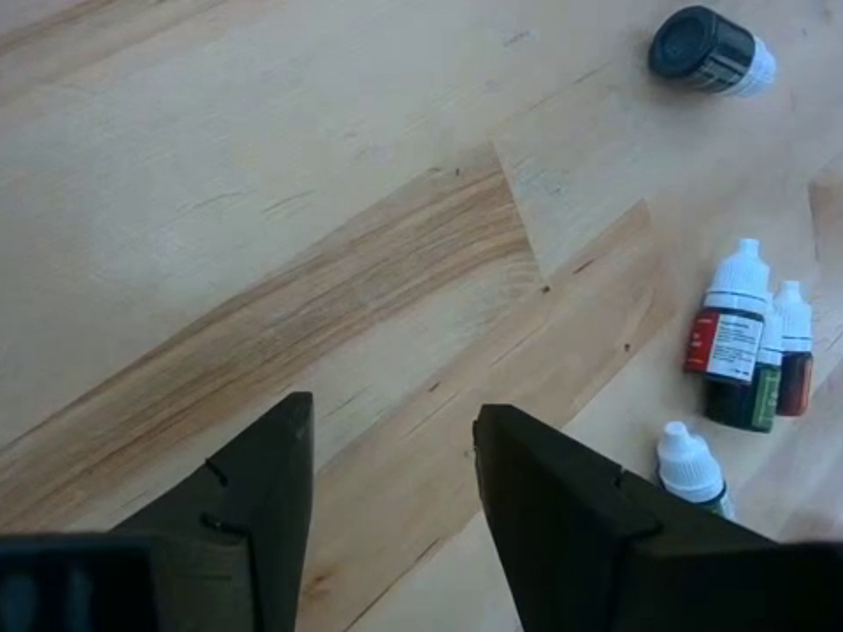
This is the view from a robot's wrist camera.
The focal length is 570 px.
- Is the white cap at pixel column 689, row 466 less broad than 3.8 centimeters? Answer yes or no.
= yes
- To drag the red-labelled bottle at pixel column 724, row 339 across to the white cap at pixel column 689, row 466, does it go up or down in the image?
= down
